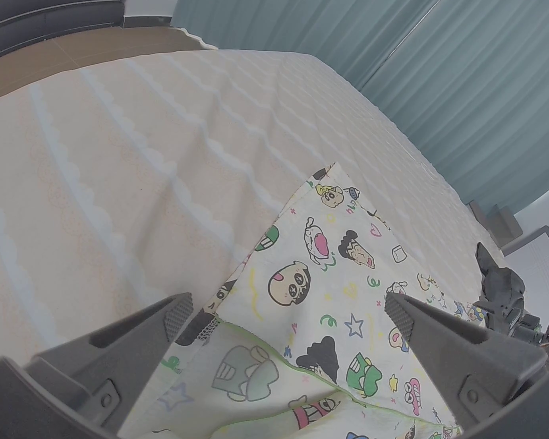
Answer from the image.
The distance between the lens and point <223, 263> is 0.174m.
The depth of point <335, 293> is 0.208m.
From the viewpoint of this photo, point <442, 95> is 0.887m away.
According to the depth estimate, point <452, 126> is 0.972m from the camera.
